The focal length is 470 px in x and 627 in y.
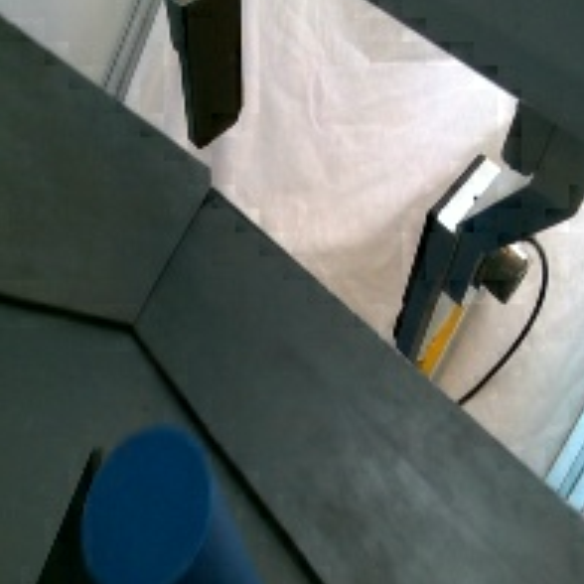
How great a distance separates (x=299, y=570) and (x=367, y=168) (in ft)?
1.415

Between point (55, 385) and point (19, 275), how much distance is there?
106 millimetres

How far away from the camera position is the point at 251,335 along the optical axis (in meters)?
0.521

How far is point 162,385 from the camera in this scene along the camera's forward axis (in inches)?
19.02

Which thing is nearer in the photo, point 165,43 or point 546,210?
point 546,210

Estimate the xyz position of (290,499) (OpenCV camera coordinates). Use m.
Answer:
(-0.002, 0.139, 0.413)

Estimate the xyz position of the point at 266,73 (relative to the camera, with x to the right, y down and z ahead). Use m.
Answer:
(-0.043, -0.277, 0.793)

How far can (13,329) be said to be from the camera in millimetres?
389

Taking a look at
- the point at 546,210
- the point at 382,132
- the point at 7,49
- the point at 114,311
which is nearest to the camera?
the point at 546,210

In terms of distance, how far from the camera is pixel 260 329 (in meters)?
0.526

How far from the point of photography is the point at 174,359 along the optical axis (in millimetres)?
504

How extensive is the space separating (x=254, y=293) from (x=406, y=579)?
0.938 ft

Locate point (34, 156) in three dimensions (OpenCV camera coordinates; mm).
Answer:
(-252, -99, 446)

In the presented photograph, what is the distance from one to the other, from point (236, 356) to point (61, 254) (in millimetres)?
195

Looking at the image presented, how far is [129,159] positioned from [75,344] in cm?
19.5

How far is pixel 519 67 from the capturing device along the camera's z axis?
0.238 ft

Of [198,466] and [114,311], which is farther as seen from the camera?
[114,311]

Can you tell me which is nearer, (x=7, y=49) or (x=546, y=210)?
(x=546, y=210)

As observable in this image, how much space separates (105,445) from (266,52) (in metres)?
0.609

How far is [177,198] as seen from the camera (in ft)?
2.030

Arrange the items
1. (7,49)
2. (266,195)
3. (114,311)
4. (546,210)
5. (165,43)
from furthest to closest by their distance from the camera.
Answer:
1. (165,43)
2. (266,195)
3. (114,311)
4. (7,49)
5. (546,210)

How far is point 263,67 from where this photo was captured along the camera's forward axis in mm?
798

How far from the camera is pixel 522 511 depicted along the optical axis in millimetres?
412
